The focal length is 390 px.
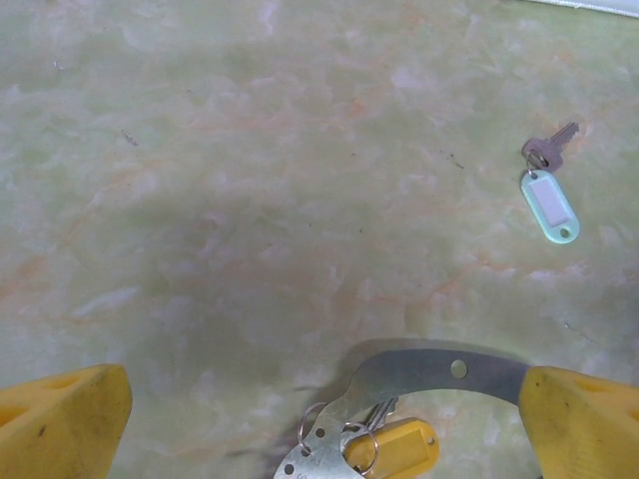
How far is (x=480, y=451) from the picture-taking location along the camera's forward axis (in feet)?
0.630

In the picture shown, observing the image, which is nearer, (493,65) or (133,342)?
(133,342)

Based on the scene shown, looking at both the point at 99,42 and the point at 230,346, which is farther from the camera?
the point at 99,42

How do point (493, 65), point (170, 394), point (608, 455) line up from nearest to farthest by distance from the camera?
point (608, 455)
point (170, 394)
point (493, 65)

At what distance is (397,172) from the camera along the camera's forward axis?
23.5 cm

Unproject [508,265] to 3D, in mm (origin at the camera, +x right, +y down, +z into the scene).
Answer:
(110, 16, 226)

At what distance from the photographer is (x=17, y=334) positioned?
0.581ft

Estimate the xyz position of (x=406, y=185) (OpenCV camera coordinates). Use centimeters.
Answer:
(5.2, -3.2, 23.3)

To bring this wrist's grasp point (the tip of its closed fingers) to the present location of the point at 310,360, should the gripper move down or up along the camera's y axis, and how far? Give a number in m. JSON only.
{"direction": "down", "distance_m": 0.030}

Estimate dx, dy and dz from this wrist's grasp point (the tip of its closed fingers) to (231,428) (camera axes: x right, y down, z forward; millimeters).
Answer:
(-42, 57, 83)

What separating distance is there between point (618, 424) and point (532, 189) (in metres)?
0.205

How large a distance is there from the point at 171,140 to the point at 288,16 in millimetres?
119

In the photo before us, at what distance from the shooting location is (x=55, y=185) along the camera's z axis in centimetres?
20.1

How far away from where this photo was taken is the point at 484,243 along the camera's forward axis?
228 millimetres

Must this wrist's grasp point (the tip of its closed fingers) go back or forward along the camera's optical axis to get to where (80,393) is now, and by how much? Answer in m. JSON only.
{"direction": "back", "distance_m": 0.019}

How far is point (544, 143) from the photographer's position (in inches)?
10.15

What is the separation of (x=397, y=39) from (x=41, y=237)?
0.247 metres

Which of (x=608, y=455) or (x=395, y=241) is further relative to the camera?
(x=395, y=241)

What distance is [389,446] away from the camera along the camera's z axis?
7.23 inches

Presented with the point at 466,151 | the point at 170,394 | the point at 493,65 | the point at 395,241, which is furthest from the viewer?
the point at 493,65

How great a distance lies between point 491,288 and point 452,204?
0.176ft

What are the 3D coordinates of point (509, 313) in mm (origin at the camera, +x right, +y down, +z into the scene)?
(106, 42, 217)

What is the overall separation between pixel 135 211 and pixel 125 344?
0.067 m

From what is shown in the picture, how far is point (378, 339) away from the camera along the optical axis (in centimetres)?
20.2

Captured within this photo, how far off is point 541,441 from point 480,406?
12.3cm

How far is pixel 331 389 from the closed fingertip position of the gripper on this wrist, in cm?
10.5

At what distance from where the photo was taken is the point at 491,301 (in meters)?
0.218
